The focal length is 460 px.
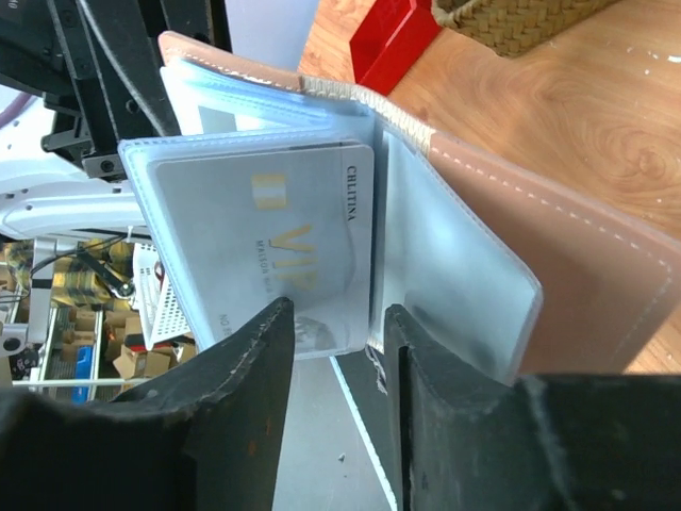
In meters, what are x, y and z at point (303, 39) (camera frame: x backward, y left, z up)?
(-0.694, 0.055, 0.329)

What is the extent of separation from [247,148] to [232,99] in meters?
0.023

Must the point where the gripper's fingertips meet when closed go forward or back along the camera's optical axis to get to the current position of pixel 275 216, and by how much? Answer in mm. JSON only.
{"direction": "back", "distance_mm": 26}

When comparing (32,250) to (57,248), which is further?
(32,250)

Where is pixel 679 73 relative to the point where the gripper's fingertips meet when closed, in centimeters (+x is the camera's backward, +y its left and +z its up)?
(-5.9, -16.1, 10.3)

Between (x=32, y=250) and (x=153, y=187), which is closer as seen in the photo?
(x=153, y=187)

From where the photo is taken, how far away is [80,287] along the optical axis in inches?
58.24

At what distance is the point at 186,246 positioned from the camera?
12.3 cm

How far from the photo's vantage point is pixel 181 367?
9.1cm

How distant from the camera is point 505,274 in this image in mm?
90

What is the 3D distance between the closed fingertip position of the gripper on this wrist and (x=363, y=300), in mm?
9

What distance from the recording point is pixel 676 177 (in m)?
0.205

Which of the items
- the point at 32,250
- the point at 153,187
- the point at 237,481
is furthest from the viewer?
the point at 32,250

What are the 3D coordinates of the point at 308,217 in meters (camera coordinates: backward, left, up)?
(-0.125, 0.009, 0.010)

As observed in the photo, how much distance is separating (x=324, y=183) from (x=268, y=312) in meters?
0.039

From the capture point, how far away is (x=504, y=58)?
1.010 ft

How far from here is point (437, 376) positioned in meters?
0.083

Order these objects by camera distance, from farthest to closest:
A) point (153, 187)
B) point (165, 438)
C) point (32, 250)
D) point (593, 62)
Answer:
point (32, 250)
point (593, 62)
point (153, 187)
point (165, 438)

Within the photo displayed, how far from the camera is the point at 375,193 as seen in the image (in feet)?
0.416

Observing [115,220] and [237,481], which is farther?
[115,220]

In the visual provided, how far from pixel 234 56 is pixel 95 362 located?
178.31 inches

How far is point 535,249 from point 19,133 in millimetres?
390

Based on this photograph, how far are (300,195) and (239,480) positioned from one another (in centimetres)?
6.8

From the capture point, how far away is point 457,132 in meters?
0.344

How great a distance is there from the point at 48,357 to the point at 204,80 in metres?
4.760

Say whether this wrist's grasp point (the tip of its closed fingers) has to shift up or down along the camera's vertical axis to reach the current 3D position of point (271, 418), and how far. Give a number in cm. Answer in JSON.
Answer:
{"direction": "down", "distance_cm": 2.4}

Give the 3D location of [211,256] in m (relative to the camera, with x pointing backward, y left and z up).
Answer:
(-0.127, 0.035, 0.000)
